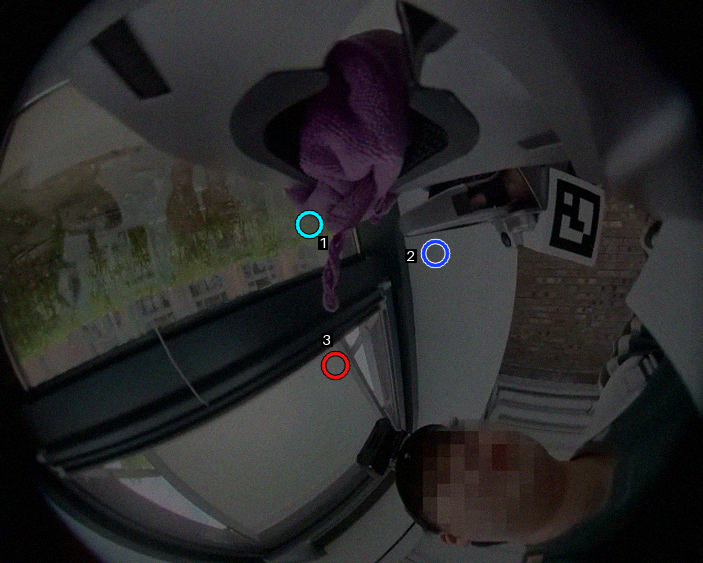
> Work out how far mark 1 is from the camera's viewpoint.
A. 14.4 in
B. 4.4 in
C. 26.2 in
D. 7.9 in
A
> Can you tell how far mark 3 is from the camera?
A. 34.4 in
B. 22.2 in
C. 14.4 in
B
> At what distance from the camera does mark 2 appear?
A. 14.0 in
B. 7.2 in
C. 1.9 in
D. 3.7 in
A
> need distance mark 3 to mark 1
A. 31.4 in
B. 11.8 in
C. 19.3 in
C
